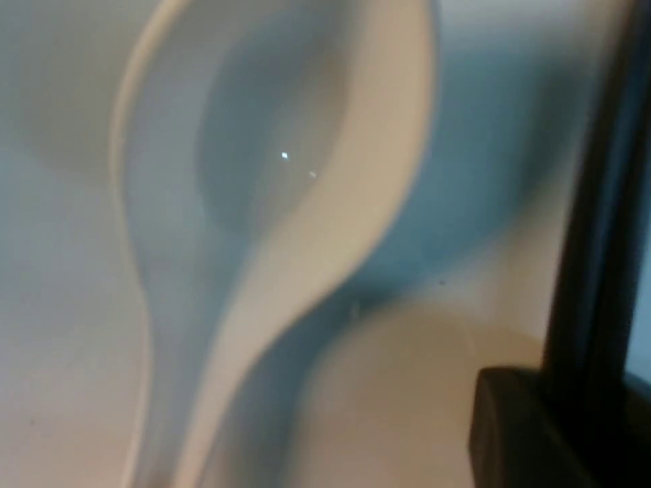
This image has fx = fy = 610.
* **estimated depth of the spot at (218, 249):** 11.5 centimeters
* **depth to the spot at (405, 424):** 12.0 centimeters
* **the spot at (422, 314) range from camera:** 11.3 centimeters
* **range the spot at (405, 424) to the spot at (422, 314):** 2.3 centimeters
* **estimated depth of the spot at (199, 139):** 10.9 centimeters
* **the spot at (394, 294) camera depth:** 11.2 centimeters
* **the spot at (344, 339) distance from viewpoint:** 11.5 centimeters
